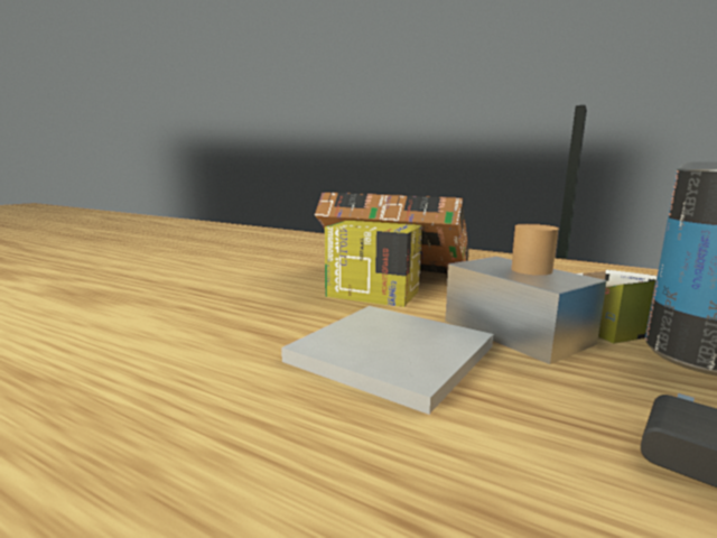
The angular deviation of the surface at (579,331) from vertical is 0°.
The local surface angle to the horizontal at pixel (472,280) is 90°.
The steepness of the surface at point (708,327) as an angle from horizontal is 90°.
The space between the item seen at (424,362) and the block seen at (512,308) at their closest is 9 mm.
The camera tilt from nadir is 76°.
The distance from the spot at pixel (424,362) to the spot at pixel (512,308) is 79 mm.
